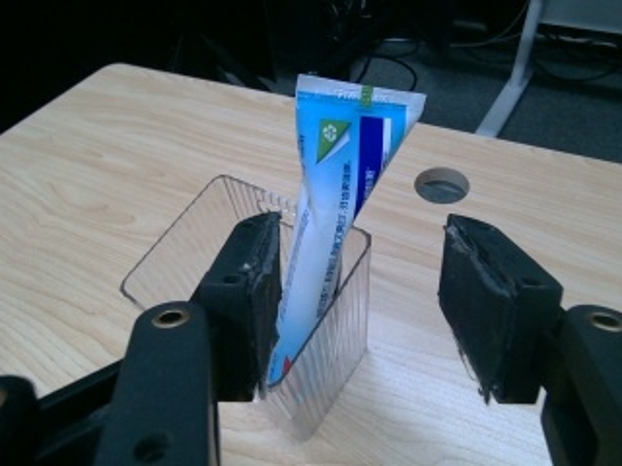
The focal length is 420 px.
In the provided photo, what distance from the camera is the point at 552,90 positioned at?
4.868 feet

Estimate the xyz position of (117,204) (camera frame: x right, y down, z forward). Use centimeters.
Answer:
(-19.6, -2.9, 43.7)

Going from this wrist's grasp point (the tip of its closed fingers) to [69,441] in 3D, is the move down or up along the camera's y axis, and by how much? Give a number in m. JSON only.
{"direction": "down", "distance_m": 0.023}

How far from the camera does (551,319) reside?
7.1 centimetres

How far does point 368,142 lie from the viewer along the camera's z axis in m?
0.167

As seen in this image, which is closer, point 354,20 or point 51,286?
point 51,286

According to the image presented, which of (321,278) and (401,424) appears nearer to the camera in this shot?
(321,278)

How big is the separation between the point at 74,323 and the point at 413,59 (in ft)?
5.646

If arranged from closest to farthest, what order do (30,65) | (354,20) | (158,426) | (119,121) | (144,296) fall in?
(158,426)
(144,296)
(119,121)
(30,65)
(354,20)

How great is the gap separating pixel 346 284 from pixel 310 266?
0.023 meters

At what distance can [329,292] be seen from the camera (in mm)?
192

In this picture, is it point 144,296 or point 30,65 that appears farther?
point 30,65

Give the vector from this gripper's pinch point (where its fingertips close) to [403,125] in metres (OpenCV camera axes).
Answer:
(0.025, -0.051, 0.061)

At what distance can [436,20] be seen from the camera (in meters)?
1.495

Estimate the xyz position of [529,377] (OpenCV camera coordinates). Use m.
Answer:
(0.040, 0.026, 0.075)

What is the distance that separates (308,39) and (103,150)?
121.9cm

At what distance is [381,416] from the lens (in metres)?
0.265

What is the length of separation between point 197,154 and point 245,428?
30.8 cm

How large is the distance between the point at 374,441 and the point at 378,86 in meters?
1.578

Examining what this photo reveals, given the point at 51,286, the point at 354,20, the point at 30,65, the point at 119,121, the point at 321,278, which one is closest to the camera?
the point at 321,278

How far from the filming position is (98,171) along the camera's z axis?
0.480 metres

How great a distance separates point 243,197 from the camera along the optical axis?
26.0 cm

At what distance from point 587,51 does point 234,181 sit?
74.68 inches

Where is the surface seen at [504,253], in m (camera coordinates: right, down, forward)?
(0.038, 0.004, 0.081)

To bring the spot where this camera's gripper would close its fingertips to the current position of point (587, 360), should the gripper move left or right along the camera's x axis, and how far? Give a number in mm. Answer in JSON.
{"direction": "right", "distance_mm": 27}

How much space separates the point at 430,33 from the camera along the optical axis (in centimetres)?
155.8

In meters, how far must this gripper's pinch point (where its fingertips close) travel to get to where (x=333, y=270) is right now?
0.072
